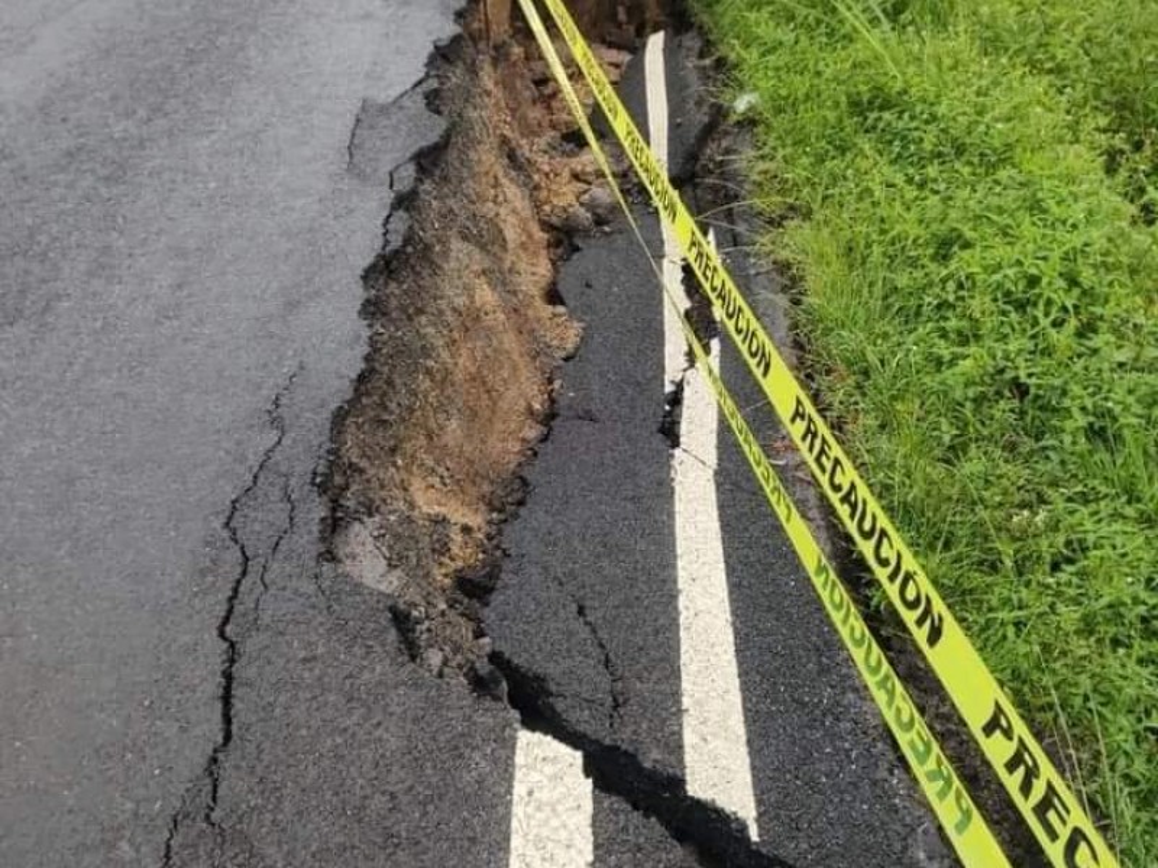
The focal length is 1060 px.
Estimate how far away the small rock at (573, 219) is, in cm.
513.3
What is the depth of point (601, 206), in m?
5.232
